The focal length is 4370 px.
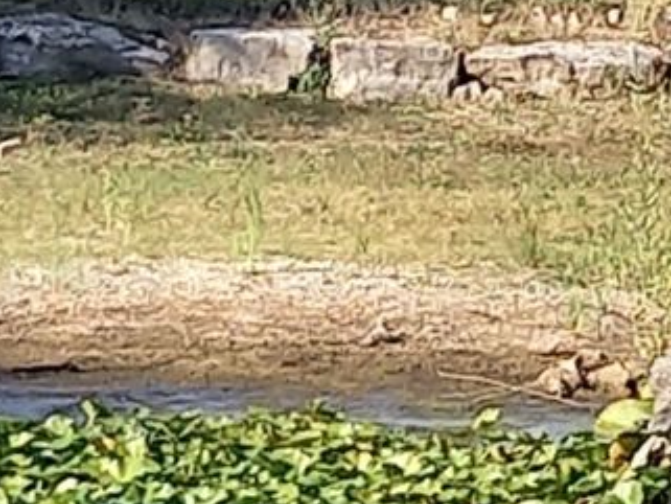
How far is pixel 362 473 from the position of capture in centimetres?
882

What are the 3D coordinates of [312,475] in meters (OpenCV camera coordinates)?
(-0.04, 0.45, 8.81)

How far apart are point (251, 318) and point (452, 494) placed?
5193 millimetres

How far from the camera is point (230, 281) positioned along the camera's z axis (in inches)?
555

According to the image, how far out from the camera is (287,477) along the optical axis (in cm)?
874

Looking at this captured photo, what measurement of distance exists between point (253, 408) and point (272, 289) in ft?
7.93

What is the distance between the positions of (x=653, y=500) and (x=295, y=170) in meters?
10.3

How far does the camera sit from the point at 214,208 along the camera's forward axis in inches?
645

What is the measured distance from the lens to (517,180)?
17.9 m

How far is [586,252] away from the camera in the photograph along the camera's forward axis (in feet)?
48.3

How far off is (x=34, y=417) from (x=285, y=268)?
9.02ft

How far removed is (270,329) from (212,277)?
873 mm

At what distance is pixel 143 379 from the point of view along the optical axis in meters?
12.5

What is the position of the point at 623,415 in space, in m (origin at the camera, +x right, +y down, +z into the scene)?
(0.52, 0.30, 7.97)

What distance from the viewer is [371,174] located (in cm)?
1797

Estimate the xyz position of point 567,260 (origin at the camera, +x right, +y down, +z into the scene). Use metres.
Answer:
(0.77, 0.03, 14.58)

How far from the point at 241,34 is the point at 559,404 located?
11187 mm

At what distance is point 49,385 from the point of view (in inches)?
488
